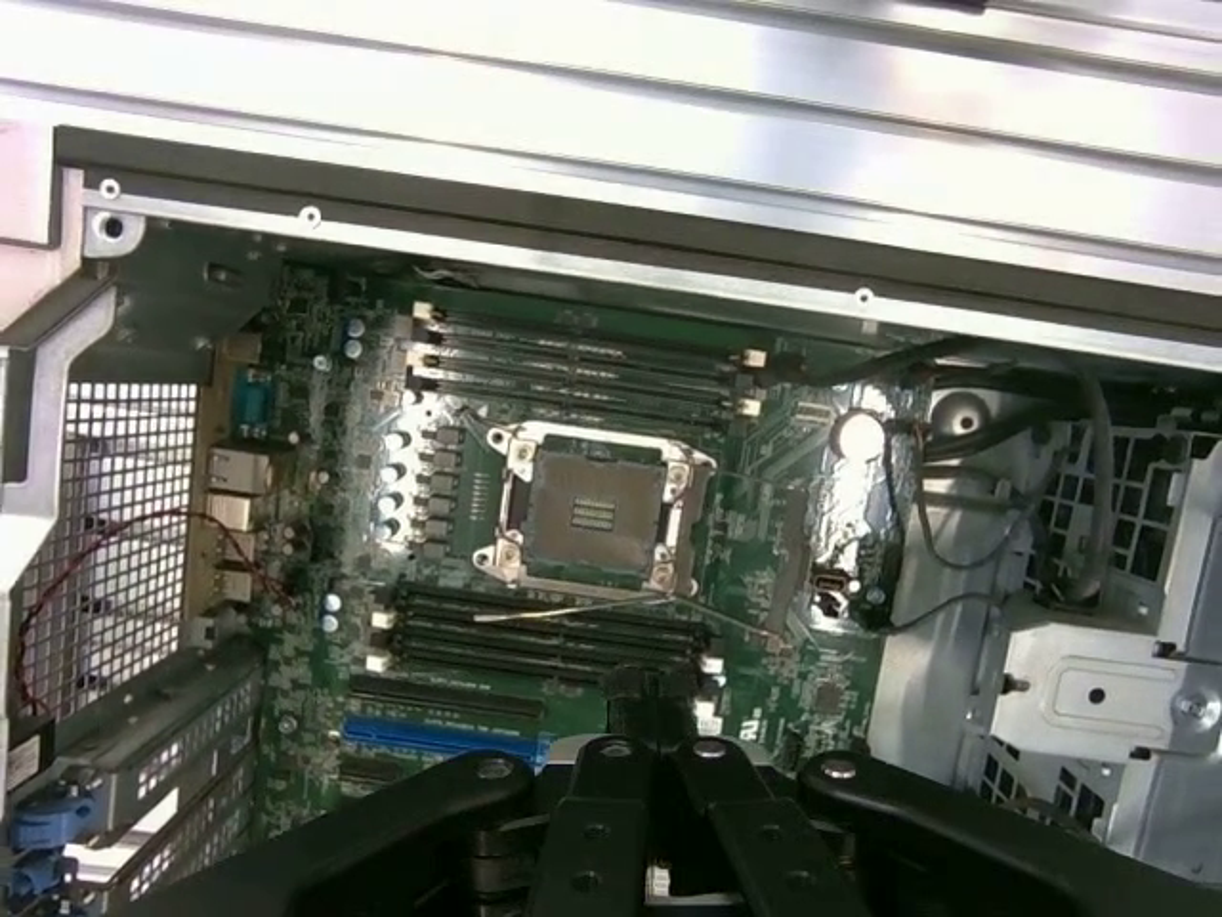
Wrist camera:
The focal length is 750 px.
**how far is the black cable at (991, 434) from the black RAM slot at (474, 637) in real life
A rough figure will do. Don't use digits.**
Twenty-six centimetres

